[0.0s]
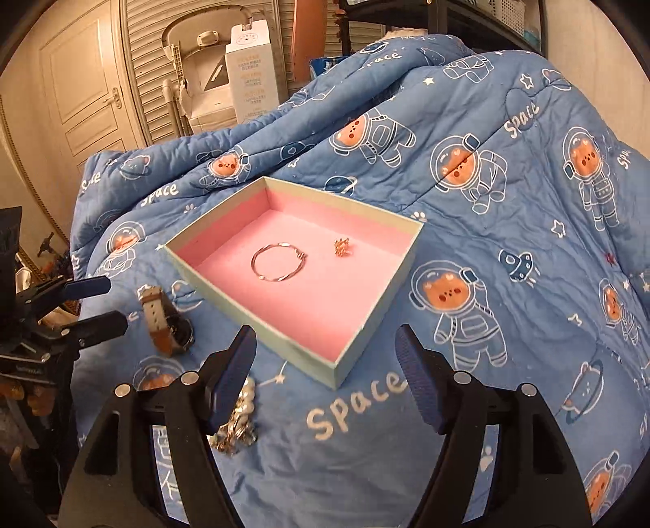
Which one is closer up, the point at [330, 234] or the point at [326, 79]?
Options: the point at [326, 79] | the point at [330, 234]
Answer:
the point at [330, 234]
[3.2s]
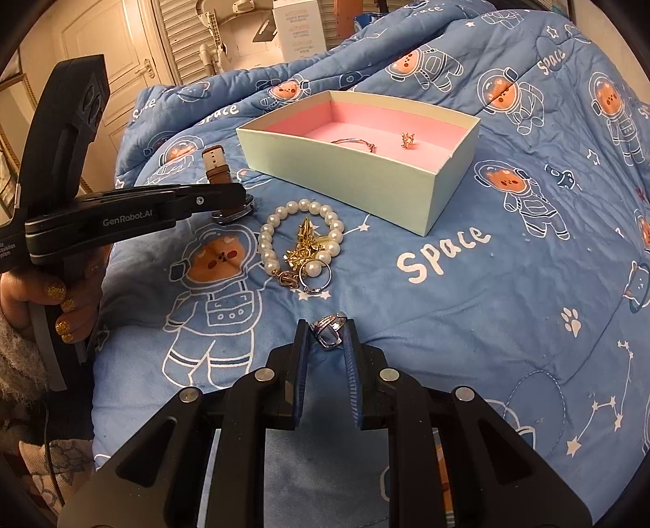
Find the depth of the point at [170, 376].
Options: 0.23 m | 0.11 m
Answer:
0.11 m
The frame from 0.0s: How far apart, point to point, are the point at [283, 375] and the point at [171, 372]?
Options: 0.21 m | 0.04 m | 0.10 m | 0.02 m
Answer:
0.10 m
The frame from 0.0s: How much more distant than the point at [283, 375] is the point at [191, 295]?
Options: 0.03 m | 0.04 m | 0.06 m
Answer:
0.06 m
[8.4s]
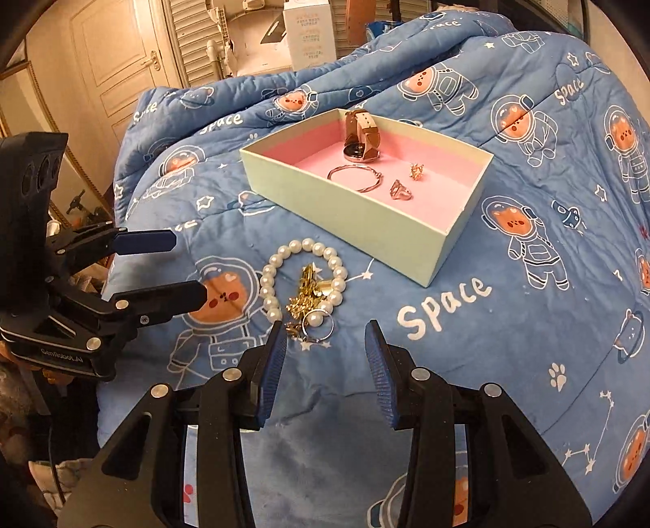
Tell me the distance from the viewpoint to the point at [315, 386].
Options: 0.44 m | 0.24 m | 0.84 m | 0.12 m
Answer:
0.12 m
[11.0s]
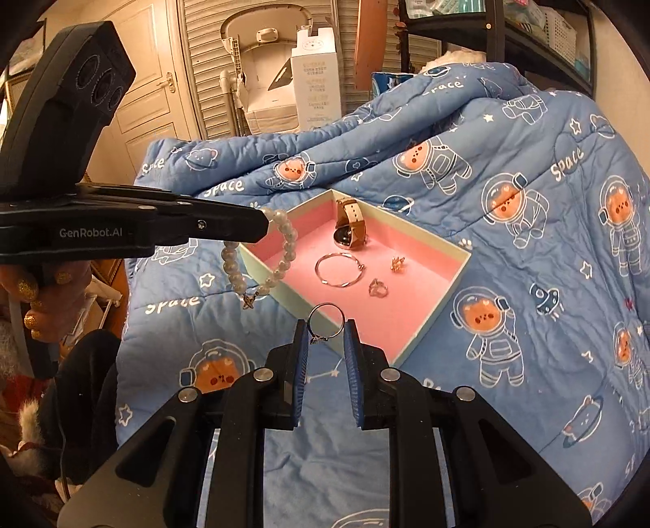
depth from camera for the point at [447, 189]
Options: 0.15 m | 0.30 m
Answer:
0.30 m
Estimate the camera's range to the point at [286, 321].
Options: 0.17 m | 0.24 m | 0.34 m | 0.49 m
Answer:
0.24 m
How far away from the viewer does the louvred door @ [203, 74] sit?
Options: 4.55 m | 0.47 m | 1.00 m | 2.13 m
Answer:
1.00 m
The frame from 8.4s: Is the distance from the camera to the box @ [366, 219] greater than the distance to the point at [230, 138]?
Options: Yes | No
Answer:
No
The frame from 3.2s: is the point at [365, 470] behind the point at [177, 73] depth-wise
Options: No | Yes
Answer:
No
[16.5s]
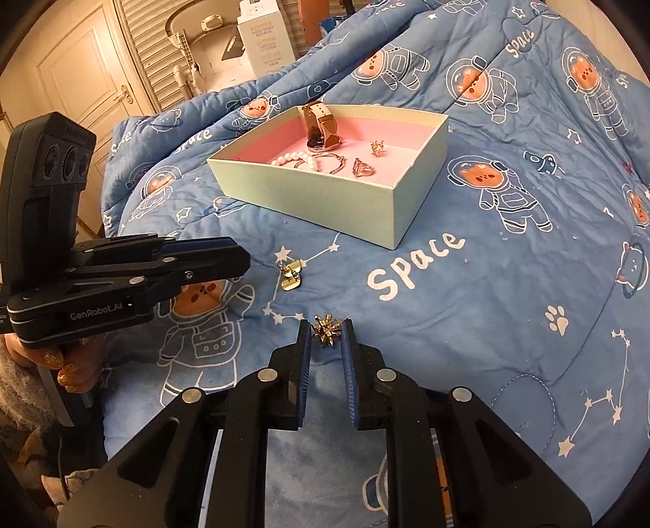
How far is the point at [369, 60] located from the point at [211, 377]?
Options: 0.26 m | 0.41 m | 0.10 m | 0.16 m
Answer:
0.41 m
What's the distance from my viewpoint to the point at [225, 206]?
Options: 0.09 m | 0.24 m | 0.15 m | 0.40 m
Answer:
0.24 m
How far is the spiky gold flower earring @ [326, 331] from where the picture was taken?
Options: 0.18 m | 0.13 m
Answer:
0.13 m
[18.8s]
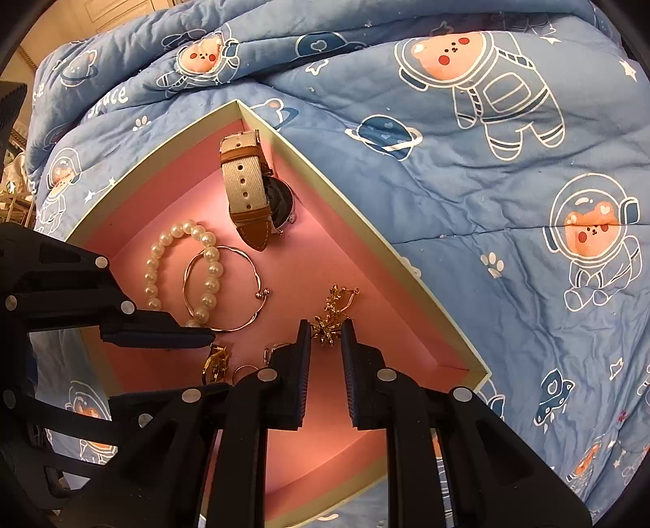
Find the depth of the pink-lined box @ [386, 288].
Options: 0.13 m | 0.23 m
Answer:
0.13 m
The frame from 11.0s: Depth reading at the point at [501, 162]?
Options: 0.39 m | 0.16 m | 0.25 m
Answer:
0.25 m
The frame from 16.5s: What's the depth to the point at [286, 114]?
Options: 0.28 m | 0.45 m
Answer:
0.28 m
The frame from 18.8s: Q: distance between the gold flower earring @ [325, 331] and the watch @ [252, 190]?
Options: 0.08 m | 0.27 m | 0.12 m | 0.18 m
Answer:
0.08 m
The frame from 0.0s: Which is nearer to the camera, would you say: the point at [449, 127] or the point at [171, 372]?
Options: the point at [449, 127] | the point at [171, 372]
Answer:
the point at [171, 372]
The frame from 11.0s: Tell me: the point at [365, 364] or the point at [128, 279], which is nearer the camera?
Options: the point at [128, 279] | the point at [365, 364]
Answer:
the point at [365, 364]
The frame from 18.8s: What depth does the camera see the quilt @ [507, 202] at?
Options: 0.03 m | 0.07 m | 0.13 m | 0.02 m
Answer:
0.13 m
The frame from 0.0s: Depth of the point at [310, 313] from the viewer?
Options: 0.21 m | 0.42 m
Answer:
0.21 m
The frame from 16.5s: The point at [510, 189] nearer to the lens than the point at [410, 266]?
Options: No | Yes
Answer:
No
